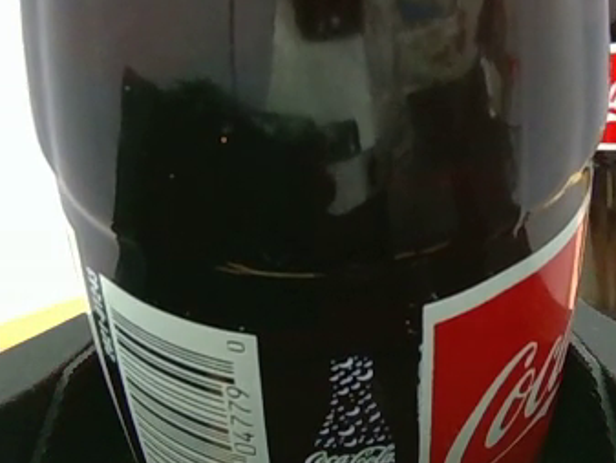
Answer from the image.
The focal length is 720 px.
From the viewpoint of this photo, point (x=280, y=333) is 7 cm away.
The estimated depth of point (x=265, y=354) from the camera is 7 cm.
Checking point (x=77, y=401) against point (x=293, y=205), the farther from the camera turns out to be point (x=77, y=401).
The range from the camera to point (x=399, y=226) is 6 cm.
